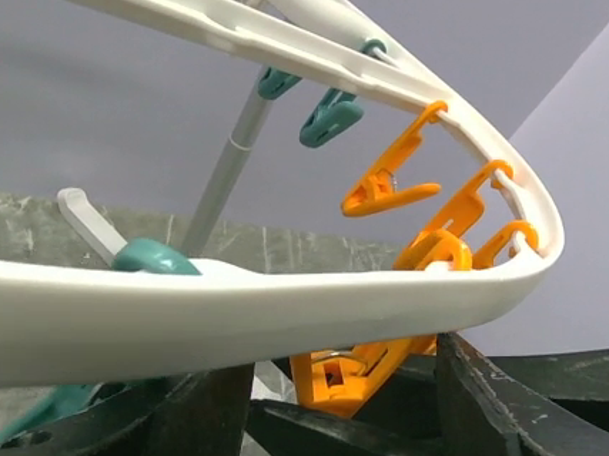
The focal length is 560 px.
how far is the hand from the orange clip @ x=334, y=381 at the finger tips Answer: 1.5 centimetres
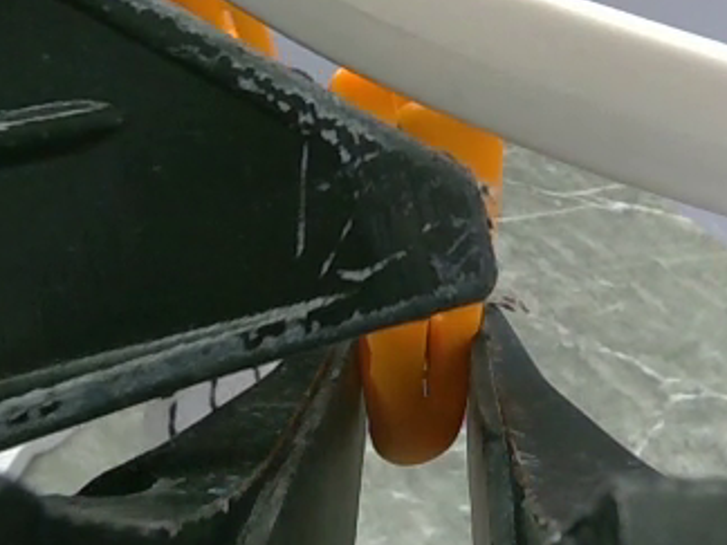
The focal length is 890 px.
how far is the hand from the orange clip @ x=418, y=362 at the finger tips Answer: 3.1 centimetres
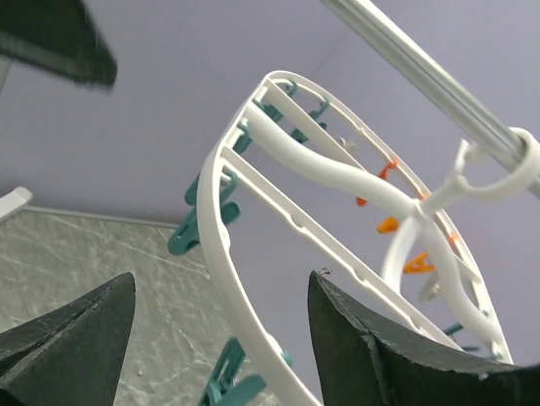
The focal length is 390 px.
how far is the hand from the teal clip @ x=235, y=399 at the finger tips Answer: 10.8 centimetres
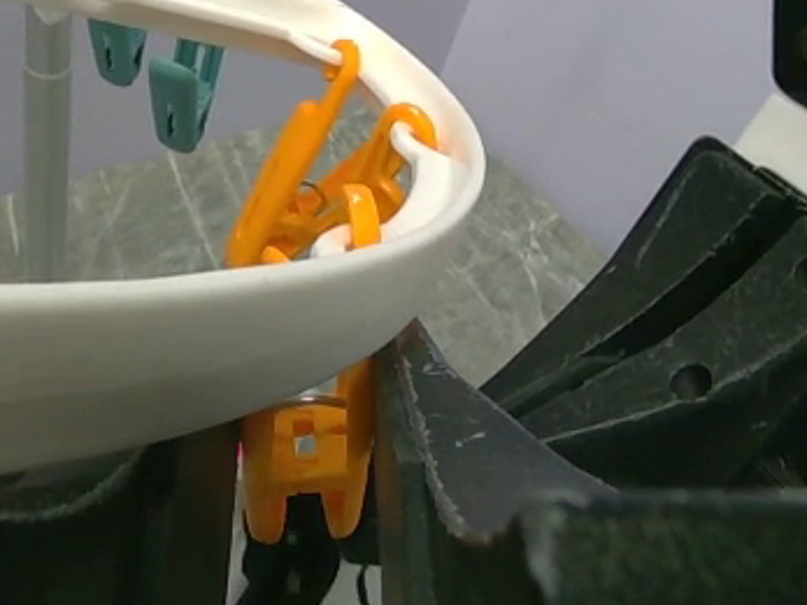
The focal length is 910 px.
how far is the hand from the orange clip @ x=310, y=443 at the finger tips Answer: 2.9 centimetres
